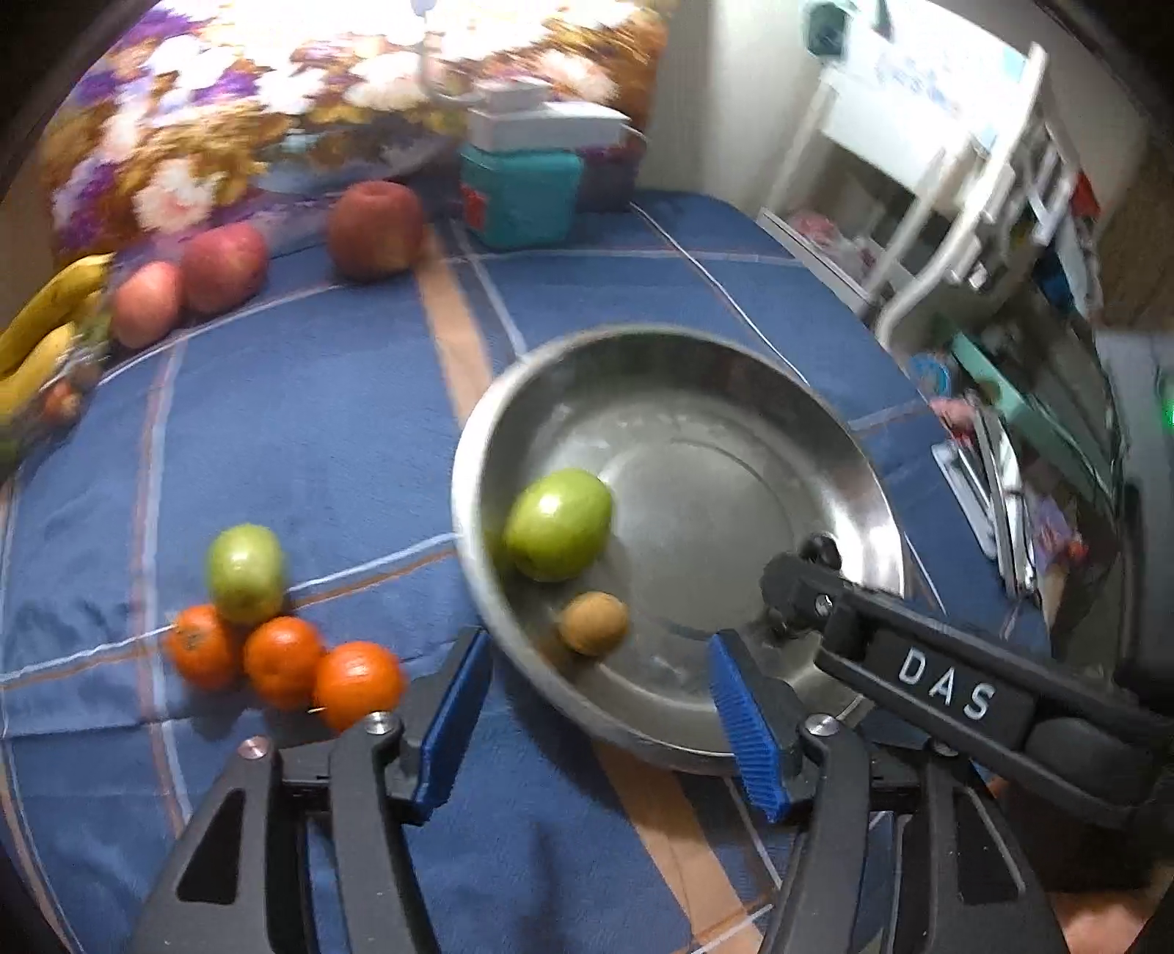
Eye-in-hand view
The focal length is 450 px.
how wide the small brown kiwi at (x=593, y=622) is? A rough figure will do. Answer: ~3 cm
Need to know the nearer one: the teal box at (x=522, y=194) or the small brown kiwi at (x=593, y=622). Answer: The small brown kiwi
